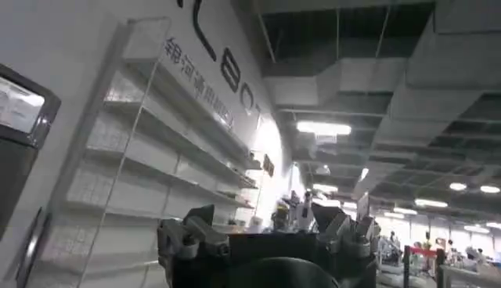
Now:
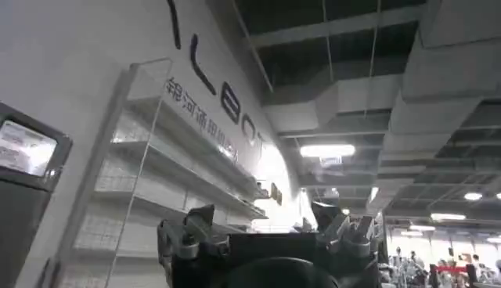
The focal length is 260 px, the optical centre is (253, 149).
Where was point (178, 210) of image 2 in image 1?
[168, 174]
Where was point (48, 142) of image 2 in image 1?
[36, 99]
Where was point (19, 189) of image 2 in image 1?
[5, 143]
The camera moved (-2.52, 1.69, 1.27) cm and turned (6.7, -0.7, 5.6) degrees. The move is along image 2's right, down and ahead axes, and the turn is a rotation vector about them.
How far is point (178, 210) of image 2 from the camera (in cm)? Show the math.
In image 1: (168, 174)
Lens distortion: small
Without the rotation = (168, 174) rotated by (-6.7, 0.7, -5.6) degrees = (174, 213)
Disparity in x = 174 − 178 = -4 px, too small to triangulate
Depth by eye ≈ 153.2 cm
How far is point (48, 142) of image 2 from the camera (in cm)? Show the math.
In image 1: (36, 99)
Lens distortion: small
Without the rotation = (36, 99) rotated by (-6.7, 0.7, -5.6) degrees = (41, 151)
Disparity in y = 151 − 142 = 9 px, too small to triangulate
Depth by eye ≈ 51.5 cm
